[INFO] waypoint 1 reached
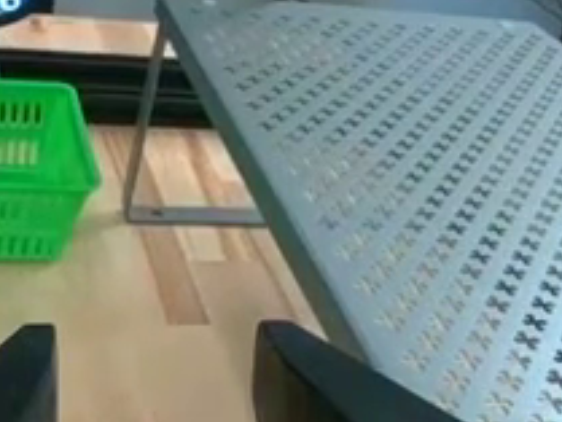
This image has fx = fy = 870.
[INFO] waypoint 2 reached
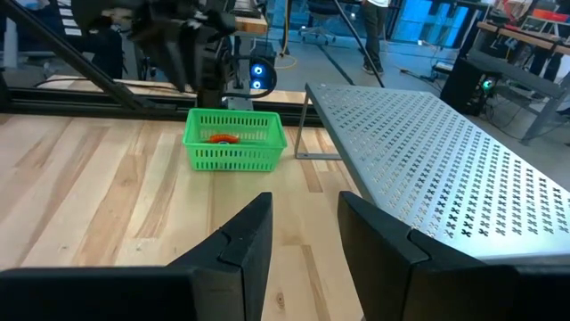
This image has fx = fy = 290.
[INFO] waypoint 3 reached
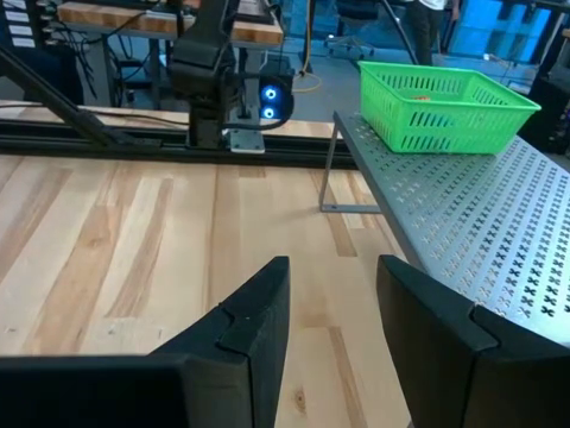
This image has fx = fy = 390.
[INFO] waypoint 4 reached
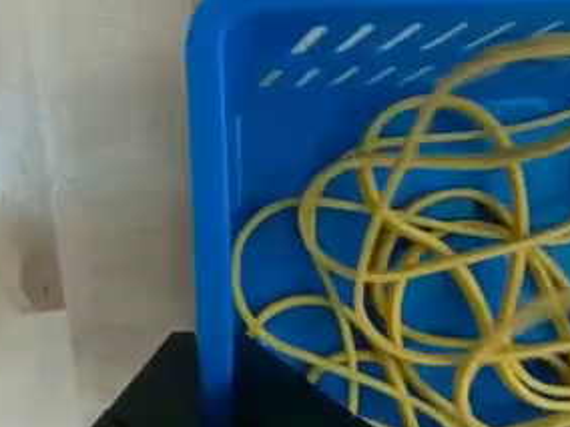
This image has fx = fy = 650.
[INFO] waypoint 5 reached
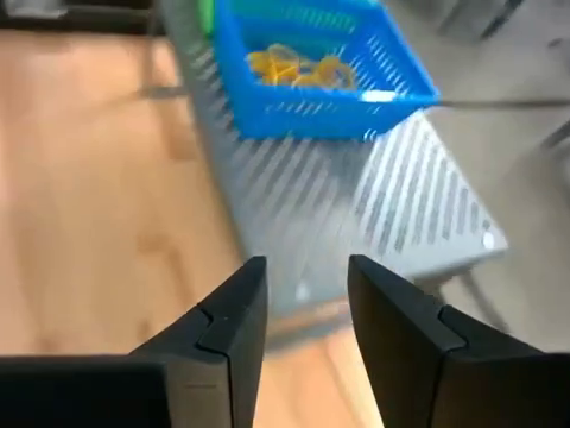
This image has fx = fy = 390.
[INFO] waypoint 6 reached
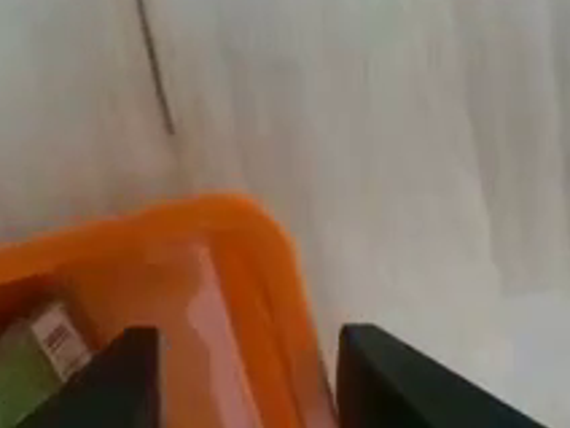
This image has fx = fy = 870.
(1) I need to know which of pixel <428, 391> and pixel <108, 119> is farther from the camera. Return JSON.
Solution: {"value": "pixel <108, 119>"}
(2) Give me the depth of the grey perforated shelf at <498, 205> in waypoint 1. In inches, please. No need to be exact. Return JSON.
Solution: {"value_in": 13}
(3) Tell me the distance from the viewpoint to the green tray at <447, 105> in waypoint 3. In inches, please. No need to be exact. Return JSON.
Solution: {"value_in": 13}
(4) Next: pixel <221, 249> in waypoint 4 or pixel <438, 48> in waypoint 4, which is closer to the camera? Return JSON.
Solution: {"value": "pixel <221, 249> in waypoint 4"}
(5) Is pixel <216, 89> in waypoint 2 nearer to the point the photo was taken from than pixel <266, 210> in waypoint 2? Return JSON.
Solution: {"value": false}
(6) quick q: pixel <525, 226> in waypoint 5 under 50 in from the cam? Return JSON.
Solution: {"value": false}
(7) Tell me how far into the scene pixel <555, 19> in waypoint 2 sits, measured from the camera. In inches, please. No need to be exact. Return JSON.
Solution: {"value_in": 105}
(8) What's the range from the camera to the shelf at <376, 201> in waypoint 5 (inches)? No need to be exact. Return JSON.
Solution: {"value_in": 11}
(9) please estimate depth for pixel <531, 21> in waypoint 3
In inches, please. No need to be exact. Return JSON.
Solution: {"value_in": 161}
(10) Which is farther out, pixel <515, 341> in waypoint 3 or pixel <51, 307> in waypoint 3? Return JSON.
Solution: {"value": "pixel <51, 307> in waypoint 3"}
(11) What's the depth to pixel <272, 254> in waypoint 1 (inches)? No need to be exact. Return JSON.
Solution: {"value_in": 20}
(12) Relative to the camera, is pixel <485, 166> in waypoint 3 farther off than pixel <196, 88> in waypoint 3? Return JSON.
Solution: {"value": false}
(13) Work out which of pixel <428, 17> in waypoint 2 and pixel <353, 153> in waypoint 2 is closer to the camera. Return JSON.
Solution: {"value": "pixel <353, 153> in waypoint 2"}
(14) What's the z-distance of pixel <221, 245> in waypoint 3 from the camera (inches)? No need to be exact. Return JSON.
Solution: {"value_in": 17}
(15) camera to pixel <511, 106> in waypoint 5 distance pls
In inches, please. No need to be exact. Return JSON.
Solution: {"value_in": 108}
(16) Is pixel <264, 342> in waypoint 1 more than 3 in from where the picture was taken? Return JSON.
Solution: {"value": true}
